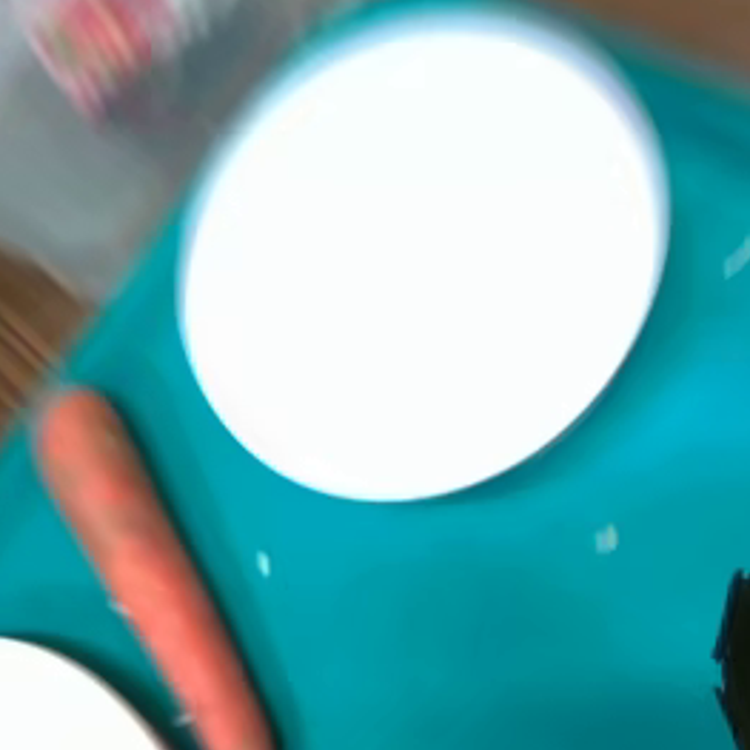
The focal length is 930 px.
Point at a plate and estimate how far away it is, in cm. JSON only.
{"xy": [426, 240], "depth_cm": 26.5}
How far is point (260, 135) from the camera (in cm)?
25.4
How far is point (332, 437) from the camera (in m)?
0.232
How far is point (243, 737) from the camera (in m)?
0.229
